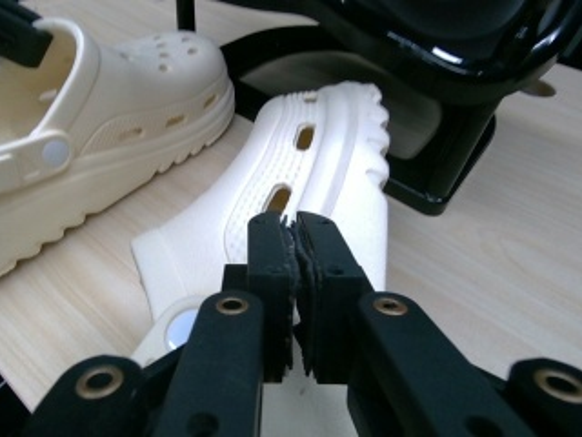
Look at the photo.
How far does the spot at x=371, y=303 lie from the point of view of this shot (centimeters)? No need to be exact.
=> 7 cm
Determine the distance from the spot at x=115, y=226 to the spot at x=511, y=130. (in centimeters) No need to be exact.
=> 36 cm
How far into the scene is the spot at x=421, y=272, counting from the camera (centimeters)? No need to be exact.
=> 25 cm
what is distance between the spot at x=357, y=294 and the spot at x=184, y=101
(in centimeters) No need to be exact.
=> 23 cm
